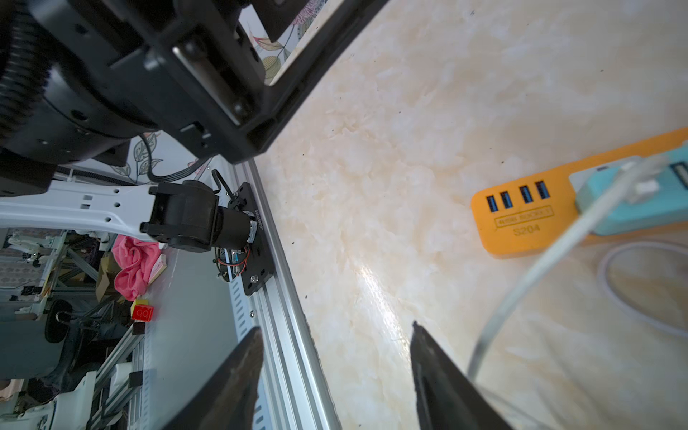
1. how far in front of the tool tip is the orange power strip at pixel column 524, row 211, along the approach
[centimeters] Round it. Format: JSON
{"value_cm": 9}
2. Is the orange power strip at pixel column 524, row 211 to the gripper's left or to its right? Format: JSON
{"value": "right"}
